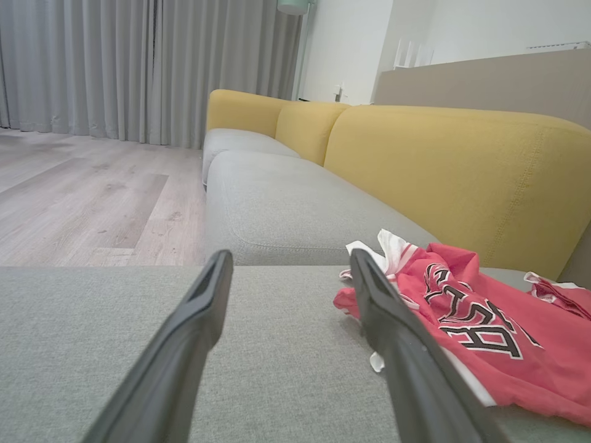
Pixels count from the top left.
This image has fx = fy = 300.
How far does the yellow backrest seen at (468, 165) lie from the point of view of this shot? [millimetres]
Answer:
Roughly 779 mm.
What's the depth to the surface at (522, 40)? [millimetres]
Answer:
Roughly 1216 mm.
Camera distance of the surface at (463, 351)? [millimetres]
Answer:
Roughly 243 mm.
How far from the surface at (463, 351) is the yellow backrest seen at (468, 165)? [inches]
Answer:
Roughly 26.2 in.
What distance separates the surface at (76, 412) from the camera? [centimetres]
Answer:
Roughly 17.7 cm.
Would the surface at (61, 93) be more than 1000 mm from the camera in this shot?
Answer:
Yes.
